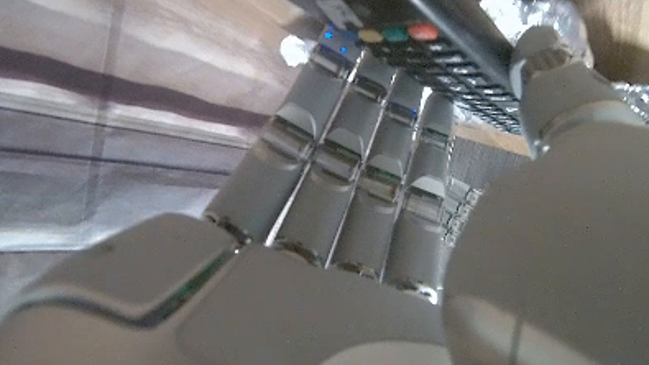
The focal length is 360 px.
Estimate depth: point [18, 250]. Approximately 21.7 inches.
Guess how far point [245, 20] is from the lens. Approximately 24.5 inches.
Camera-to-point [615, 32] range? Approximately 8.7 inches.
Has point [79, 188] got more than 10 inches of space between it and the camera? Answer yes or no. Yes.
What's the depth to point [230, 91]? Approximately 28.0 inches.
